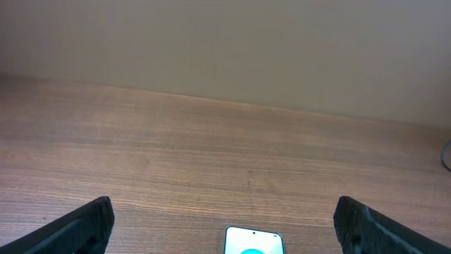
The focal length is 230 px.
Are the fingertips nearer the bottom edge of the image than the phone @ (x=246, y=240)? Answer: No.
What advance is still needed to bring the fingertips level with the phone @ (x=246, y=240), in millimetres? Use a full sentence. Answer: Looking down the gripper's axis, the fingertips are behind the phone @ (x=246, y=240) by 109 mm.
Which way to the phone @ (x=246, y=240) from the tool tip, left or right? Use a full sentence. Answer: The lateral correction needed for the phone @ (x=246, y=240) is to the right.
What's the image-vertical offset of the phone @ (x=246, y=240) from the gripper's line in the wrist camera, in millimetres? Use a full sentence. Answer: Aligning the fingers with the phone @ (x=246, y=240), as seen in the wrist camera, takes a vertical move of 162 mm down.
